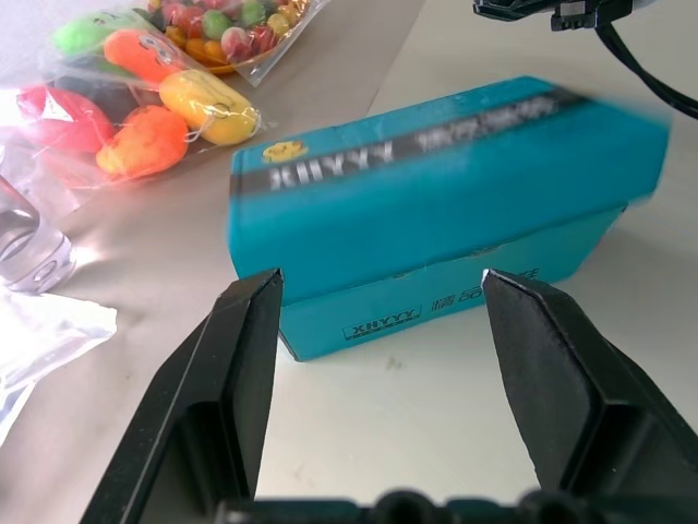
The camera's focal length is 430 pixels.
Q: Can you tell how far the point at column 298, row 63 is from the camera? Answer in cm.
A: about 43.7 cm
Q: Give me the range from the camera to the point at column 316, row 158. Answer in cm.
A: about 21.5 cm
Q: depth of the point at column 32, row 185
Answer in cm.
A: about 30.7 cm
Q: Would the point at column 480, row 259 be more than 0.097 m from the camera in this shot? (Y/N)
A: Y
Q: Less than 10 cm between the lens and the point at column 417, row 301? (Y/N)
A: N
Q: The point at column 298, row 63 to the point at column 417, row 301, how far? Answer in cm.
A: about 31.3 cm
